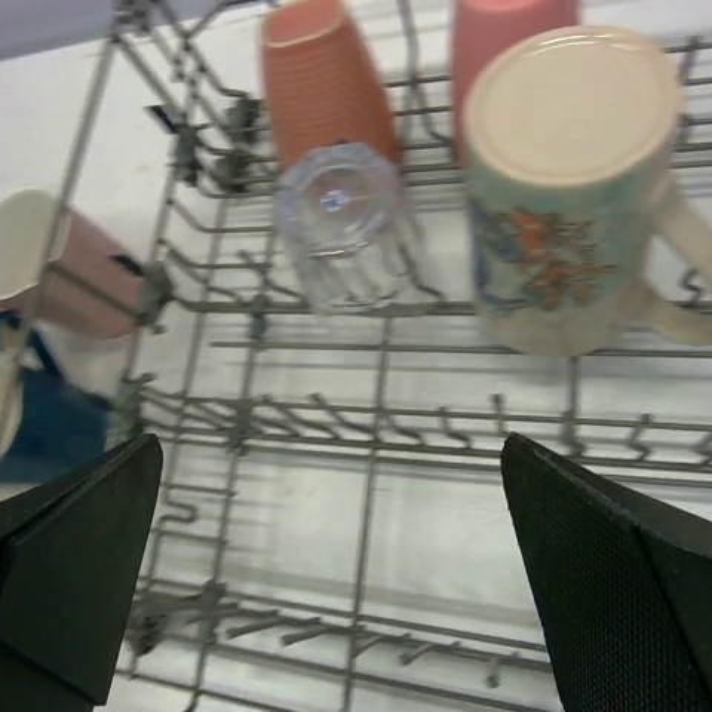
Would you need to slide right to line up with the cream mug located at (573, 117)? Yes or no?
Yes
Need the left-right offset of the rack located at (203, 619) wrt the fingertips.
Left by 8.2 cm
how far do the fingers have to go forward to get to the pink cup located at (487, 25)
Roughly 22.0 cm
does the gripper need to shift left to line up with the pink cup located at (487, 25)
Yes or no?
No
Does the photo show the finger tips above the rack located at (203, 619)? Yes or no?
Yes
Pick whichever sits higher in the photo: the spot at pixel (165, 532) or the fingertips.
The fingertips
